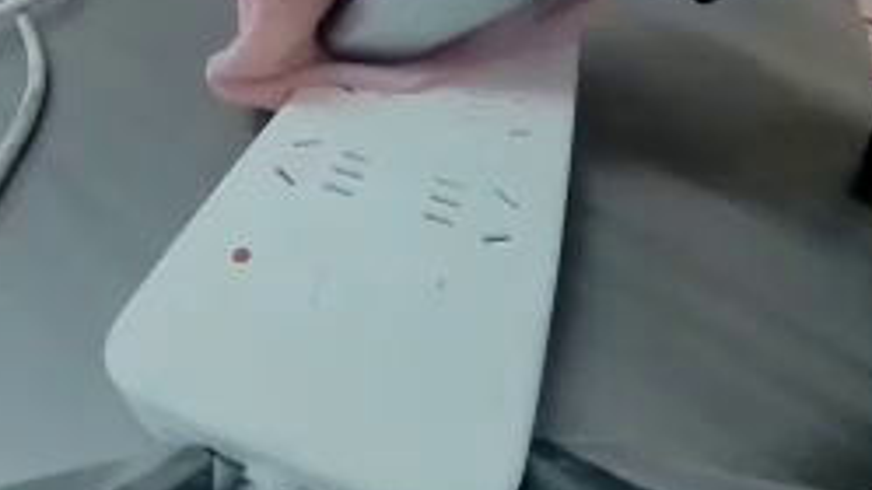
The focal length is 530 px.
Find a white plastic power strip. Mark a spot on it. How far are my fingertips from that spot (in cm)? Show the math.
Where the fingertips would meet: pixel (404, 436), depth ≈ 11.0 cm
White plastic power strip: pixel (344, 327), depth ≈ 10.3 cm
Forward = object depth - fingertip depth = 10.3 - 11.0 = -0.7 cm
Right of the fingertips ≈ -1.3 cm
Down from the fingertips ≈ -2.7 cm
Total distance = √(forward² + right² + down²) = √((-0.7)² + (-1.3)² + (-2.7)²) = 3.1 cm
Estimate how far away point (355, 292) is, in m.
0.109
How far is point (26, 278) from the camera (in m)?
0.139
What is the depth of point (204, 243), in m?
0.116
